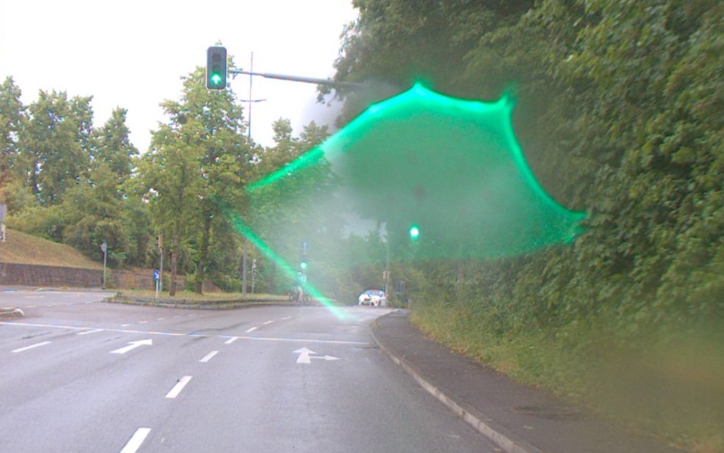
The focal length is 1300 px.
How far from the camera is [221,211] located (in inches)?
2411

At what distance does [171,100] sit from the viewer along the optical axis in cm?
5534

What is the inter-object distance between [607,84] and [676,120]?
3.65ft

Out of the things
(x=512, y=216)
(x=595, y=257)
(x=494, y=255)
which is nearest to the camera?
(x=595, y=257)

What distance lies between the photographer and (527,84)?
17747 mm

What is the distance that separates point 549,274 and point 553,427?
1016 centimetres

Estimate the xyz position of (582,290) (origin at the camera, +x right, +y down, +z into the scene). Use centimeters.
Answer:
(293, 81, 1750)

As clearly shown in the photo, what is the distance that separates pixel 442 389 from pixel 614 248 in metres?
2.73

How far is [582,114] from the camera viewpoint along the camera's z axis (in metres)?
17.3

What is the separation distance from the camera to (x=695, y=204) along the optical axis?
13.3 meters

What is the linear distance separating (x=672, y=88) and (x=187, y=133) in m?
43.4

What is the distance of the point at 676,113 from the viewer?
13.5 meters

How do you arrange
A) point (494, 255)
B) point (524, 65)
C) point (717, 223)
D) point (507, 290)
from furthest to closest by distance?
point (494, 255) > point (507, 290) > point (524, 65) > point (717, 223)

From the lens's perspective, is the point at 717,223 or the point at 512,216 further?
the point at 512,216

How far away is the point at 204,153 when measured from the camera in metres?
55.9

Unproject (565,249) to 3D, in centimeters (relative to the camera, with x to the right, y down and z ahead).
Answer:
(300, 33, 1928)

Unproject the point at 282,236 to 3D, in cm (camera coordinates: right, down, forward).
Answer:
(-487, 56, 7965)

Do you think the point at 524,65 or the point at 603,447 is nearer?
the point at 603,447

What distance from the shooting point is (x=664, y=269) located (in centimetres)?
1484

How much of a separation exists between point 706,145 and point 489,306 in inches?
549

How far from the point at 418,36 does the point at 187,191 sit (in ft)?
114

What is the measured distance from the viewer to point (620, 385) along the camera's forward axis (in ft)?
44.4

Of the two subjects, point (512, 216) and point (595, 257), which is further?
point (512, 216)
